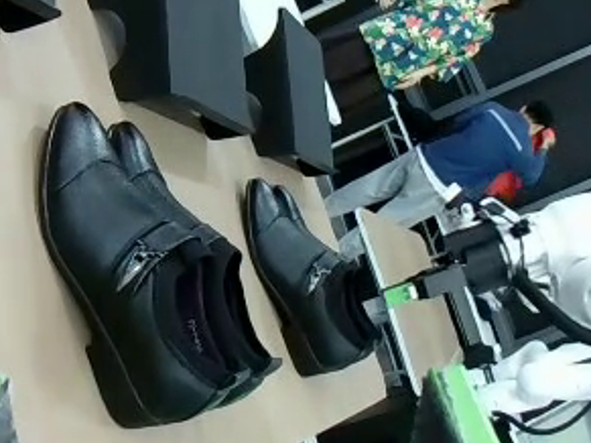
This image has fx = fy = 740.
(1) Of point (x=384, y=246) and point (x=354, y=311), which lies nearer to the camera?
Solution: Point (x=354, y=311).
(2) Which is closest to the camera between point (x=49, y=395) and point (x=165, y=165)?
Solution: Point (x=49, y=395).
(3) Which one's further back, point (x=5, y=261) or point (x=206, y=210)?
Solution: Point (x=206, y=210).
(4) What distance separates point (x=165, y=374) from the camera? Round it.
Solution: 51 cm.
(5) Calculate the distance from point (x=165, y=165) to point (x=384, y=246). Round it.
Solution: 161 cm.
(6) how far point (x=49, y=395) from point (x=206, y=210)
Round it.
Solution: 39 cm.
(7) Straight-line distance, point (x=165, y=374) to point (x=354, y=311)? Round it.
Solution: 48 cm.
